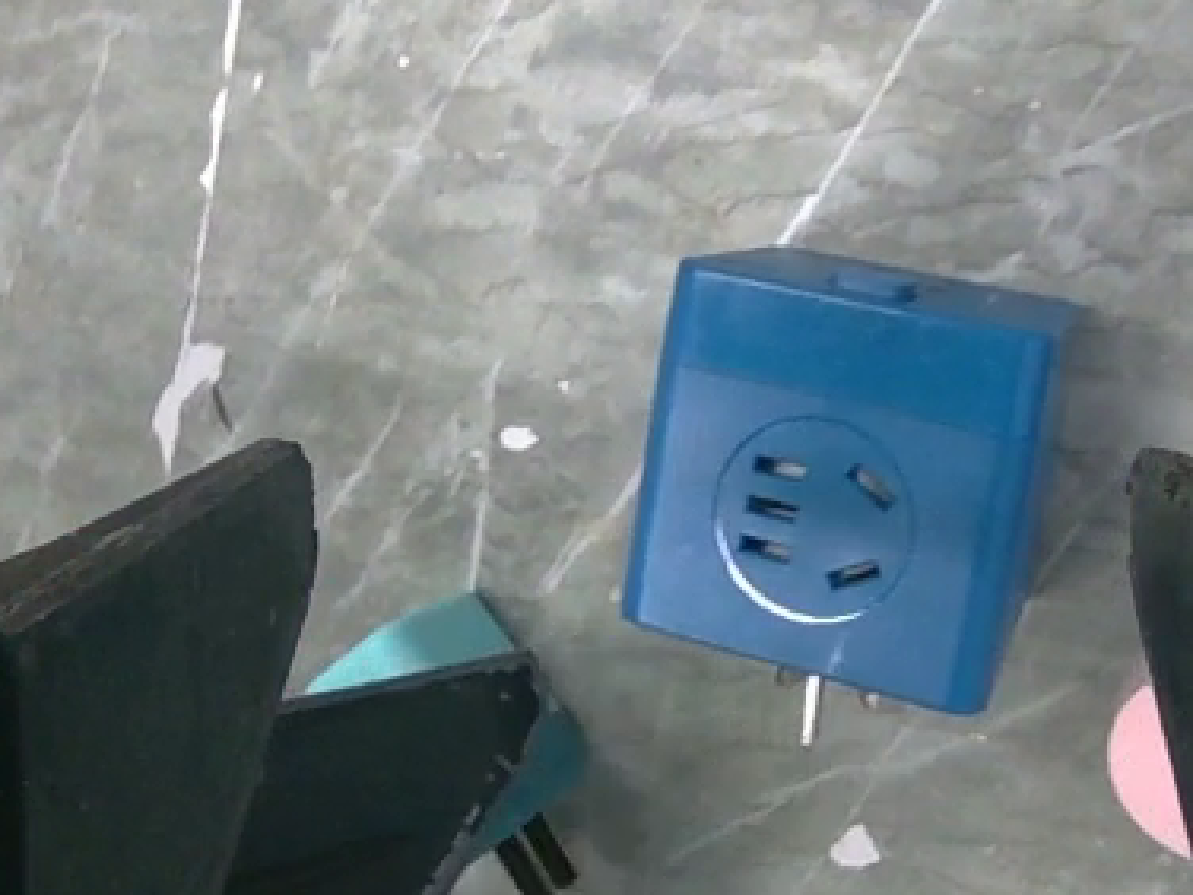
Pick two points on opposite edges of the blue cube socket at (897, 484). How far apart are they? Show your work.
Physical size ≈ 5.9 cm
Edges: (652, 436), (1038, 512)
Apparent size = √((1038 - 652)² + (512 - 436)²) = 393 px
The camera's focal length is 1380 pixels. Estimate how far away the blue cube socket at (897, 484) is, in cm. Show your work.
Depth = focal length · physical size / apparent size = 1380 · 5.9 / 393 = 20.7 cm
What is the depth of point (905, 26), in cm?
25.8
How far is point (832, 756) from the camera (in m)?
0.27
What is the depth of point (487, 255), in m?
0.29
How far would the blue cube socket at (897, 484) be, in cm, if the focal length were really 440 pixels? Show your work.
Depth = focal length · physical size / apparent size = 440 · 5.9 / 393 = 6.6 cm
